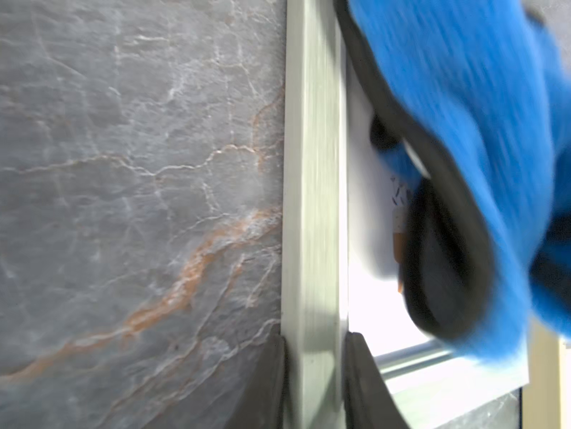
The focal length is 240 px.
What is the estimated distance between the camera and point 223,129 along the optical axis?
0.098m

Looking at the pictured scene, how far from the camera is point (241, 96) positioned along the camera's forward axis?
101mm

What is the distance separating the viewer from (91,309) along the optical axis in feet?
0.266

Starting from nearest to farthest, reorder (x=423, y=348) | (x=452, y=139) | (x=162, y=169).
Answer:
(x=452, y=139), (x=162, y=169), (x=423, y=348)

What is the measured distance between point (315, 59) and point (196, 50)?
0.047 metres

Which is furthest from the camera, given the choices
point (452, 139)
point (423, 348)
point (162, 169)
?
point (423, 348)

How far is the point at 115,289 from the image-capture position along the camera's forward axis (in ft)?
0.273

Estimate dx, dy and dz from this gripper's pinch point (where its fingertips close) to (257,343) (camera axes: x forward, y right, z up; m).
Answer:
(0.002, -0.019, 0.002)

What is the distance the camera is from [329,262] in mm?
93

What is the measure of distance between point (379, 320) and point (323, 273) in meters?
0.044

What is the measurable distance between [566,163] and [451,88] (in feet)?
0.149

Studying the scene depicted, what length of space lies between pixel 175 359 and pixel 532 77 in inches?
5.67

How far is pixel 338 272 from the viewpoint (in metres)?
0.094

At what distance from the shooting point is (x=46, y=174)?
0.261ft

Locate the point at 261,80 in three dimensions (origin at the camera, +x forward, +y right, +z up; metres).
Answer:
(0.104, -0.010, 0.054)

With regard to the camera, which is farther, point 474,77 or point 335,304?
point 335,304

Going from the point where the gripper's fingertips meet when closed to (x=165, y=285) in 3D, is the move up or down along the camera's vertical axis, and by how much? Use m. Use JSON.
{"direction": "up", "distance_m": 0.026}

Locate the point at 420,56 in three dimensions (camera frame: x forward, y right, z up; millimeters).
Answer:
(75, 45, 49)

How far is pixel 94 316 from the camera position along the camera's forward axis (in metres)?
0.081

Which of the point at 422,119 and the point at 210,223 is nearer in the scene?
the point at 422,119

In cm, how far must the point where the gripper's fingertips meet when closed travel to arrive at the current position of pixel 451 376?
8.7

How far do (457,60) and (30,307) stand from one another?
147 mm

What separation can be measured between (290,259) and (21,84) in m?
0.098

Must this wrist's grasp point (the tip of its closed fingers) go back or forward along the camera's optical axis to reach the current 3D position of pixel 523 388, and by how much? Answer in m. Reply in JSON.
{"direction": "forward", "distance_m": 0.051}

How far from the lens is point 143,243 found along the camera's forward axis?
87mm

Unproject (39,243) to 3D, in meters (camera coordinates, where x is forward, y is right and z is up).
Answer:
(0.078, -0.073, -0.008)
